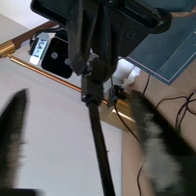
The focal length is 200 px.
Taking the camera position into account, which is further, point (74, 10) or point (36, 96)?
point (36, 96)

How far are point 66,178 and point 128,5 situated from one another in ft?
1.477

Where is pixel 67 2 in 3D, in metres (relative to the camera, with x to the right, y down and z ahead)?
(-0.026, -0.082, 0.169)

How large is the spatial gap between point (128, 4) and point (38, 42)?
0.374 feet

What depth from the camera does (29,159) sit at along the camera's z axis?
0.479 m

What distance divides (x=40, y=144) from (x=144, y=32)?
0.423 meters

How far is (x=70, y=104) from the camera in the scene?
2.166ft

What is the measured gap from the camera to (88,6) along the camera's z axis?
0.498ft

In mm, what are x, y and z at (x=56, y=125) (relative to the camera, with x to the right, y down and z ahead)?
(-127, 83, 581)

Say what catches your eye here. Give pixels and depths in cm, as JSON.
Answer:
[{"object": "mounting plate", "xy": [131, 33], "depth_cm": 19.5}]

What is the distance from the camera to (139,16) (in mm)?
185

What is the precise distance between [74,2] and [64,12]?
0.045 feet

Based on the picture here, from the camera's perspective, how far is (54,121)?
588 mm

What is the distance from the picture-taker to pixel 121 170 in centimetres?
61.0

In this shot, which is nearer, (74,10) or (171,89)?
(74,10)

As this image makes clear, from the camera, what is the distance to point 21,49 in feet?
2.116

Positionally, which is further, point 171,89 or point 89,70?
point 171,89

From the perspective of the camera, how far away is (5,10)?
2.311 ft
